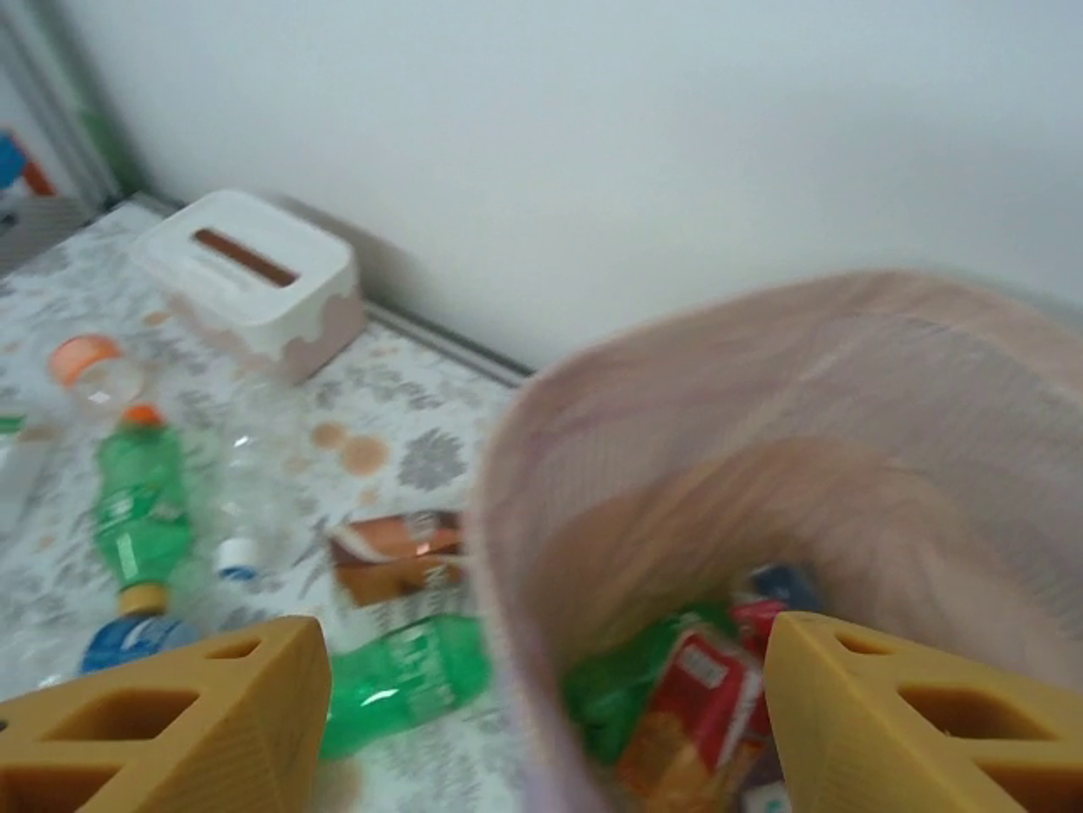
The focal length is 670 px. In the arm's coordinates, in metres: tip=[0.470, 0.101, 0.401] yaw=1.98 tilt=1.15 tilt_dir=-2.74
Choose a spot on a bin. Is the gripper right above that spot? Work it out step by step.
Bin: pixel (813, 425)
Spot straight below the gripper: (539, 769)
Gap right in the image: about 0.129 m
Gap up in the image: about 0.158 m
Image right, in the arm's axes = (cos(yaw), sin(yaw)) = (cos(1.98), sin(1.98)) = (-0.398, 0.917)
Image up, in the arm's axes = (-sin(yaw), cos(yaw)) = (-0.917, -0.398)
Move = gap right * image right + gap up * image up = 0.129 * (-0.398, 0.917) + 0.158 * (-0.917, -0.398) = (-0.196, 0.055) m
Goal = tip + move = (0.470, 0.101) + (-0.196, 0.055) = (0.274, 0.156) m
Length of the move = sqrt((-0.196)^2 + 0.055^2) = 0.204 m
Lined up (within 0.02 m)? 0.204 >= 0.02, so no
